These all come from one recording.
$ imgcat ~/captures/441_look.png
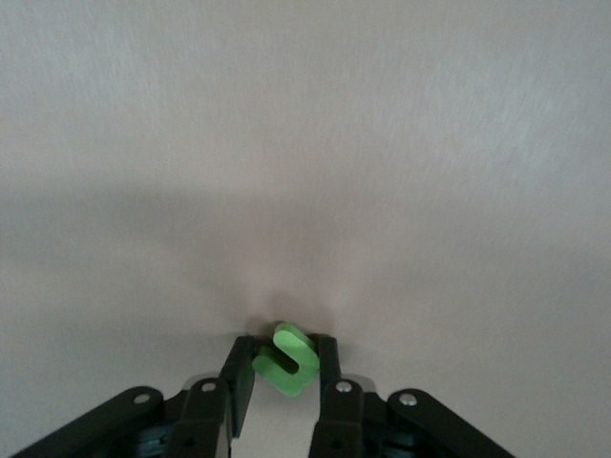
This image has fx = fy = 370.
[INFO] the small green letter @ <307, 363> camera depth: 6 inches
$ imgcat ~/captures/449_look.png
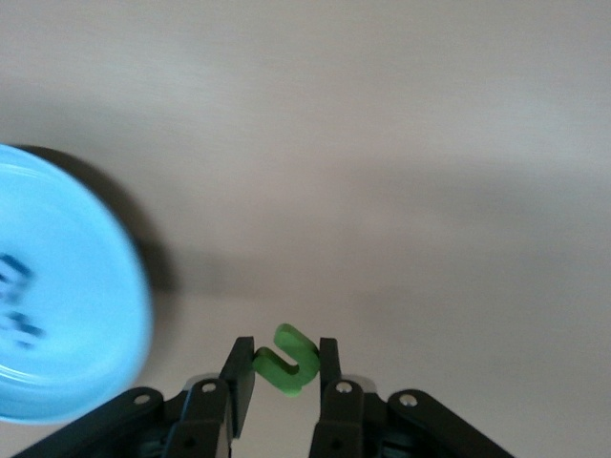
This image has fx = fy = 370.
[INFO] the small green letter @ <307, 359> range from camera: 6 inches
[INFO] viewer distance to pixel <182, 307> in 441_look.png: 6 inches
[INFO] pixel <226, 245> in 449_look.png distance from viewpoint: 10 inches
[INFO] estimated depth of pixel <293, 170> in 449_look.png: 9 inches
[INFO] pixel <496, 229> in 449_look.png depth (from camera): 9 inches
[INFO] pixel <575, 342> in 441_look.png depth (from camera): 6 inches
